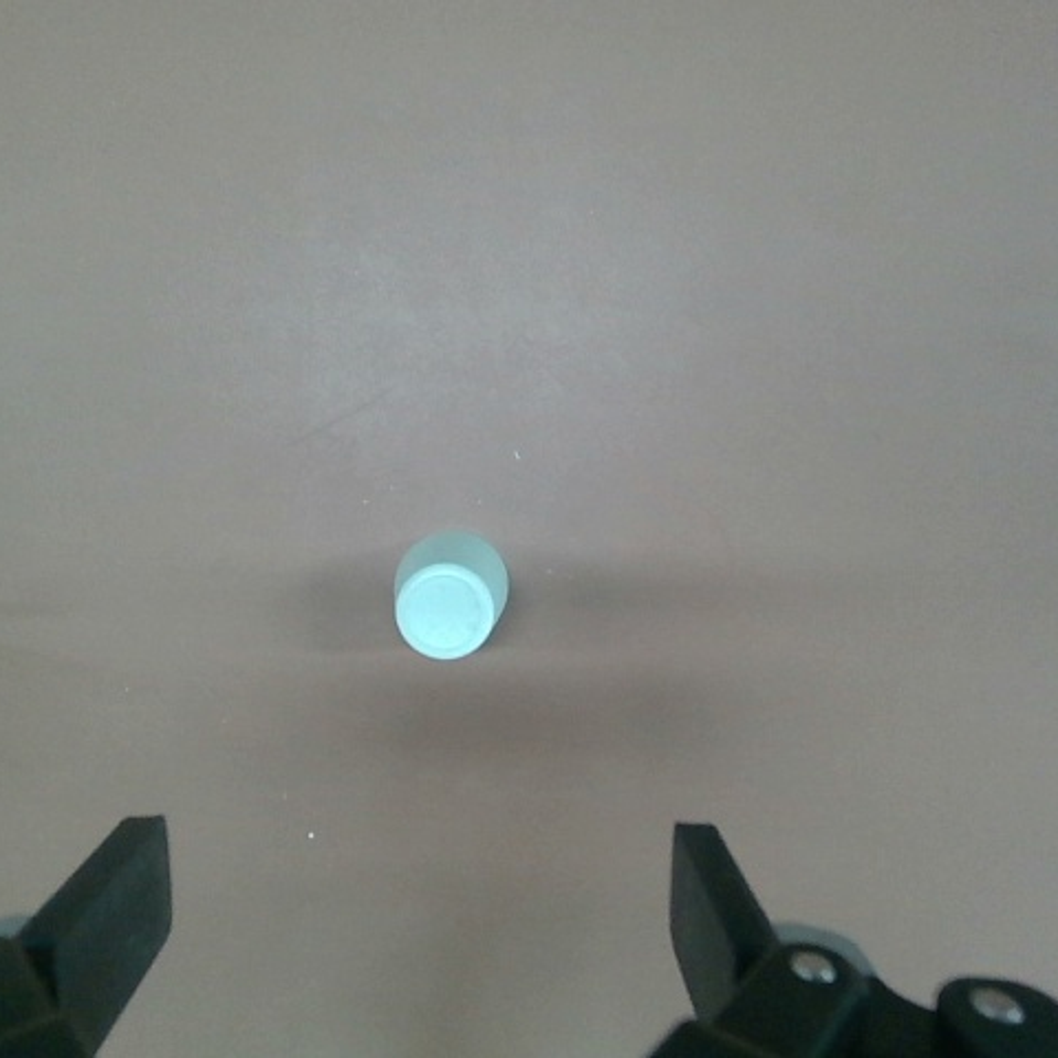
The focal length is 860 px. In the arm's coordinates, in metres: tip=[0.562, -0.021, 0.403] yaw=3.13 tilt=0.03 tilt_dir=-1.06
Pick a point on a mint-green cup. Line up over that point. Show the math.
Mint-green cup: at (452, 583)
Where the gripper would land: (470, 587)
Gap right in the picture ~ -0.010 m
Gap up in the picture ~ 0.003 m
Picture right, in the arm's axes = (cos(yaw), sin(yaw)) = (cos(3.13), sin(3.13)) = (-1.000, 0.012)
Picture up, in the arm's axes = (-sin(yaw), cos(yaw)) = (-0.012, -1.000)
Move = gap right * picture right + gap up * picture up = -0.010 * (-1.000, 0.012) + 0.003 * (-0.012, -1.000) = (0.010, -0.003) m
New position = tip + move = (0.562, -0.021) + (0.010, -0.003) = (0.572, -0.024) m
Length of the move = sqrt(0.010**2 + (-0.003)**2) = 0.010 m
Lined up already (within 0.02 m)? 0.010 < 0.02, so yes
